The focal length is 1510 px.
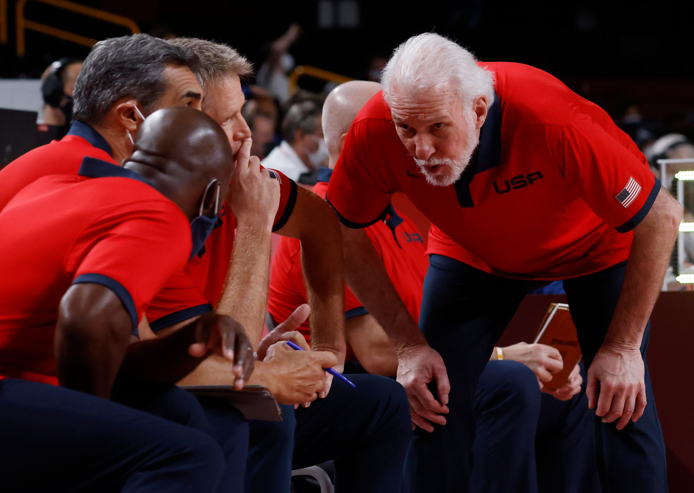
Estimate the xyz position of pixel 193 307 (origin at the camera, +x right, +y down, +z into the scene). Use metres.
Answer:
(-0.37, 0.15, 3.63)

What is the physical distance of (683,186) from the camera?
6.41m

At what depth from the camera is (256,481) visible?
3.43 m

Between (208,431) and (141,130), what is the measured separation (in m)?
0.58

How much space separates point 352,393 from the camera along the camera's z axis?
12.6 ft

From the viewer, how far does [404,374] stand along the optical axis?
14.4ft

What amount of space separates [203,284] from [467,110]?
2.76 feet

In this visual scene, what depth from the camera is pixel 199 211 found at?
9.00ft

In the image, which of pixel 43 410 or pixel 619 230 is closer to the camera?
pixel 43 410

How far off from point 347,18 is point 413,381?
69.8ft

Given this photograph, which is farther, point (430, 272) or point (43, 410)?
point (430, 272)

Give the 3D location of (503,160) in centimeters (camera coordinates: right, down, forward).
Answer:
(41, -22, 395)

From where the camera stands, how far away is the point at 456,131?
3785mm

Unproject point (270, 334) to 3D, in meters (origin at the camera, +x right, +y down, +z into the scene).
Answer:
(-0.19, 0.21, 3.67)

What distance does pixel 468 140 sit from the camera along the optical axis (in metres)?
3.84

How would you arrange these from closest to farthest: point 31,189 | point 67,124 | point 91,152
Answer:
point 31,189 < point 91,152 < point 67,124

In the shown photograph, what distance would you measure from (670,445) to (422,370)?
2189mm

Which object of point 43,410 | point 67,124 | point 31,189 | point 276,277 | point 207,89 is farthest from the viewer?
point 67,124

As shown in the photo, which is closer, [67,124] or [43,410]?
[43,410]

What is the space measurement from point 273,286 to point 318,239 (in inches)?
30.9

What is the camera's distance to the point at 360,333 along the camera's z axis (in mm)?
4777

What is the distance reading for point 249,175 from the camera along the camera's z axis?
12.2ft

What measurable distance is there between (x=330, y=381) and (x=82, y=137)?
0.85 metres
